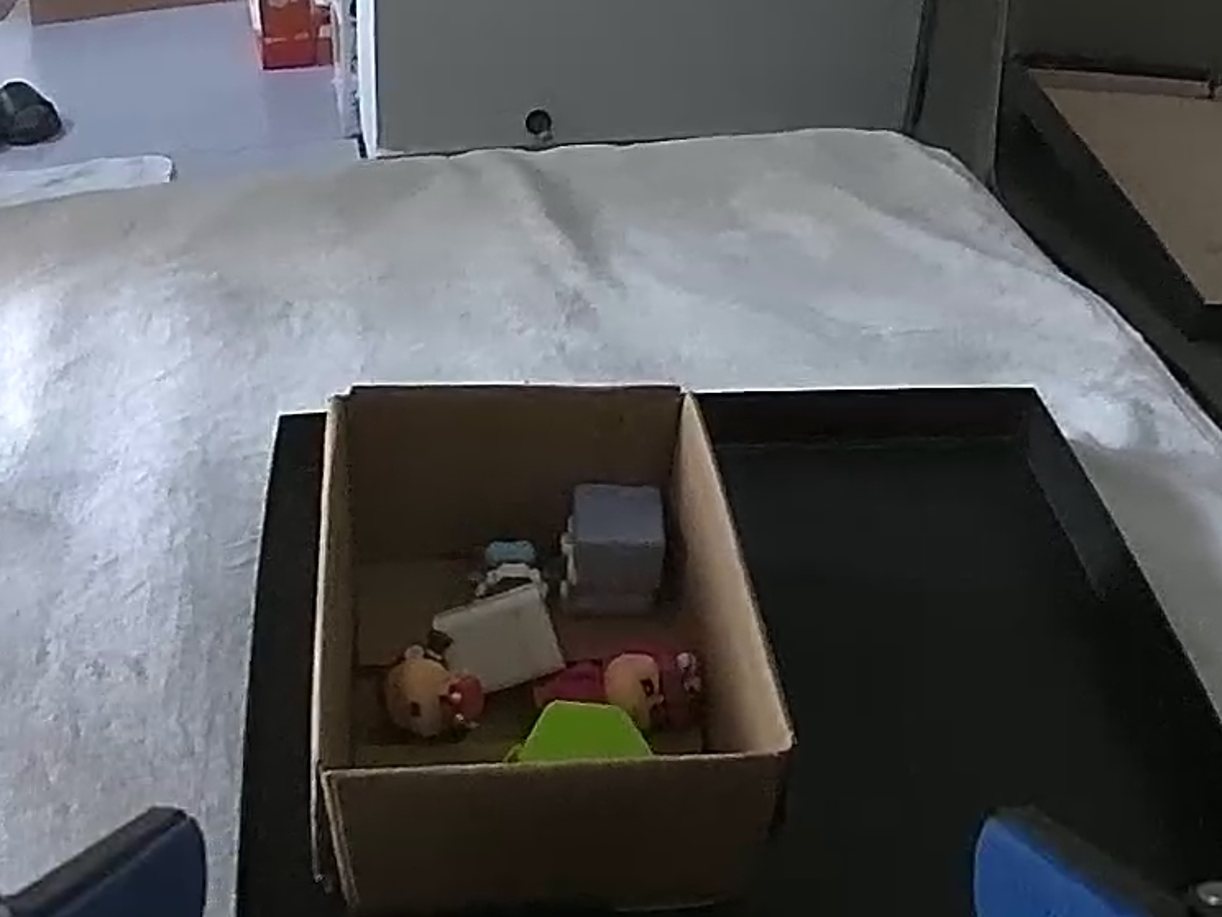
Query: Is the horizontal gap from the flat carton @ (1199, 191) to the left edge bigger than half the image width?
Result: yes
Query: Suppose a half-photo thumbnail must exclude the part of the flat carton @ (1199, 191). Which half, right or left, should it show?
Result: left
